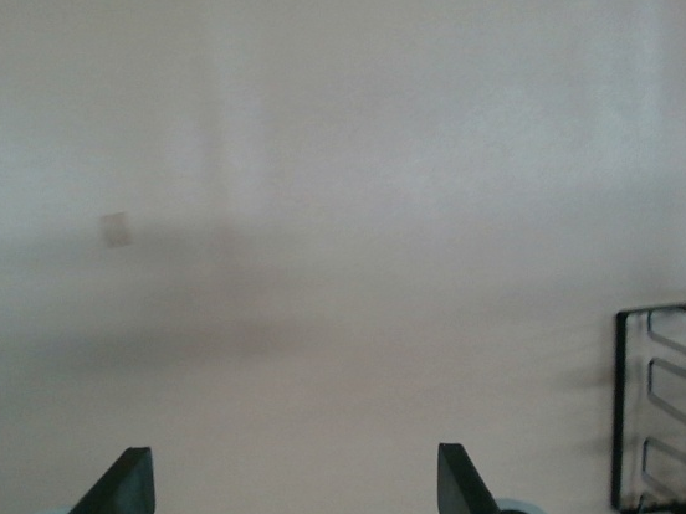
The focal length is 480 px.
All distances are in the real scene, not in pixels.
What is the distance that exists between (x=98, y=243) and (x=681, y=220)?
0.551 m

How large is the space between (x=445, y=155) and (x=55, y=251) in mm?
361

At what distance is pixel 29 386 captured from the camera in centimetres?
43.2

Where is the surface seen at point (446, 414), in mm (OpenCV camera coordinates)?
(104, 158, 480)

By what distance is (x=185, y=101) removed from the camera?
414mm

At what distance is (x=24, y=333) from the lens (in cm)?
42.5

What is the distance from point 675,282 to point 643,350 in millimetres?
75

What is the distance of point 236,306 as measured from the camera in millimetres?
443

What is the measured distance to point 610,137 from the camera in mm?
458

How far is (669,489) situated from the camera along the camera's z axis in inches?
20.33

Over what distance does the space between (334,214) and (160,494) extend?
32.4 cm

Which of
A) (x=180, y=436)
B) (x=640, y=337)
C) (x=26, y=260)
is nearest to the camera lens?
(x=26, y=260)

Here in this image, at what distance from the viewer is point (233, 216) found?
431 mm

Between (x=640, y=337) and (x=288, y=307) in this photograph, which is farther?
(x=640, y=337)

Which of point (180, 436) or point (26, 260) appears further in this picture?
point (180, 436)

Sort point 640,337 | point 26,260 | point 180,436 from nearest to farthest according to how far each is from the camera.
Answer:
point 26,260, point 180,436, point 640,337

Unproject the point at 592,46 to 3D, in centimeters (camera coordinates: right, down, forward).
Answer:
(22.5, -19.0, 44.4)

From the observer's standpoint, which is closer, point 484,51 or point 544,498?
point 484,51

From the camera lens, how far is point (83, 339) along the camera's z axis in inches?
17.00

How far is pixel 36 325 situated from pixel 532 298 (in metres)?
0.466

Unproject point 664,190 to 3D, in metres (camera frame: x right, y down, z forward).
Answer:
(0.308, -0.064, 0.471)

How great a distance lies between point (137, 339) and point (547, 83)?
1.451 feet

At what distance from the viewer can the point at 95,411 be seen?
44.2 centimetres
